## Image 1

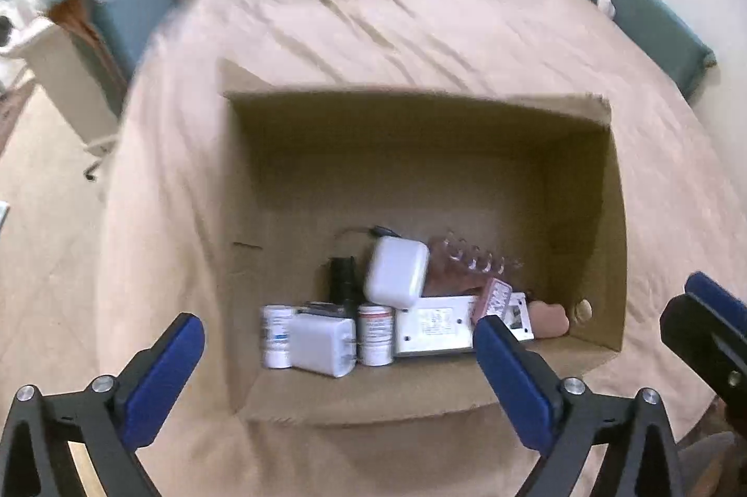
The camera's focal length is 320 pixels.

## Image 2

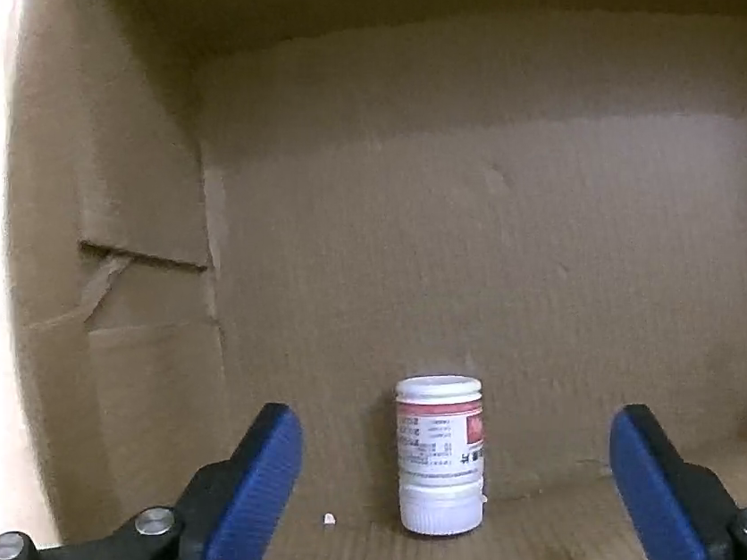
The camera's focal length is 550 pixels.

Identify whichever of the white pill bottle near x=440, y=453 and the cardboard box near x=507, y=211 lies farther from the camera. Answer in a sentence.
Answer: Out of the white pill bottle near x=440, y=453 and the cardboard box near x=507, y=211, the one further from the camera is the cardboard box.
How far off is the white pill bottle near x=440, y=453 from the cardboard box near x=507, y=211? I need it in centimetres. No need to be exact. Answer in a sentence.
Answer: As the crow flies, the cardboard box near x=507, y=211 to the white pill bottle near x=440, y=453 is 8 cm.
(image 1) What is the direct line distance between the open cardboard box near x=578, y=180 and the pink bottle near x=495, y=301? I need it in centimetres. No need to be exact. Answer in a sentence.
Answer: The vector from the open cardboard box near x=578, y=180 to the pink bottle near x=495, y=301 has a length of 13 cm.
